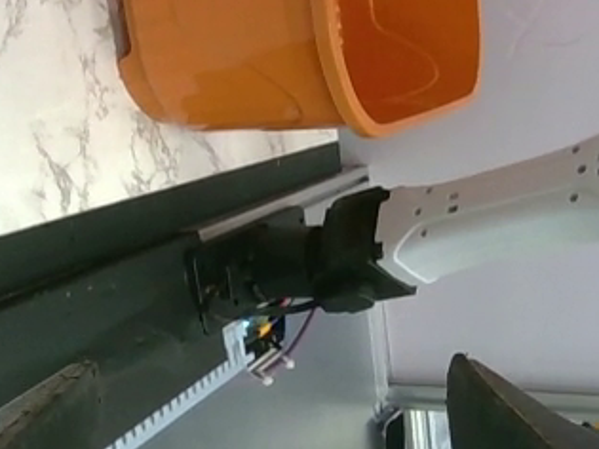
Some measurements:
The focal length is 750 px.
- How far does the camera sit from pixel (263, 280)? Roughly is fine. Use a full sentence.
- The range from the camera to pixel (263, 280) is 24 in.
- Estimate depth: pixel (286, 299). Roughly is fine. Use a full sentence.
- Pixel (286, 299) appears at a camera distance of 25 in.
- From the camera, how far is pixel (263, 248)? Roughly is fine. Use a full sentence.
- The estimated depth of pixel (263, 248) from the camera is 24 in.
